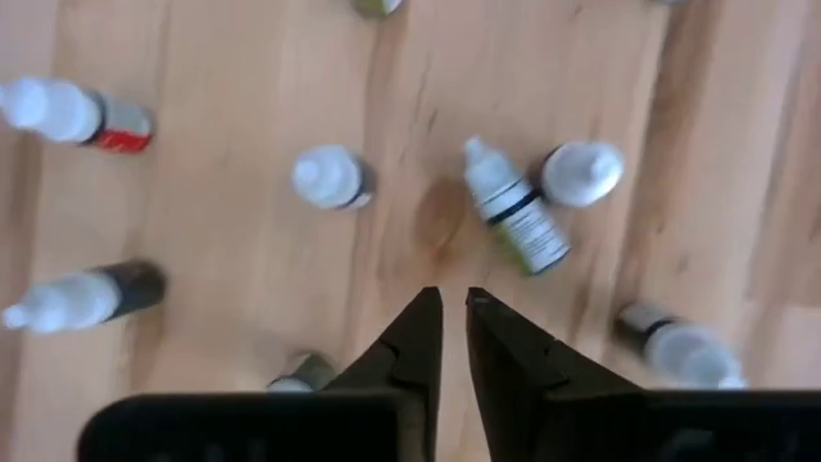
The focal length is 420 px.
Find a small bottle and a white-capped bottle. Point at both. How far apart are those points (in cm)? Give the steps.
Small bottle: at (72, 114), depth ≈ 12.5 cm
White-capped bottle: at (583, 168), depth ≈ 10.7 cm
Offset across the image ≈ 14.8 cm
Depth offset = 12.5 − 10.7 = 1.8 cm
Total distance = √(offset across the image² + depth offset²) = √(14.8² + 1.8²) = 14.9 cm
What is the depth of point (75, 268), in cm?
16.1
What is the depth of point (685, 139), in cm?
14.3
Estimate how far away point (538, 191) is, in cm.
14.6
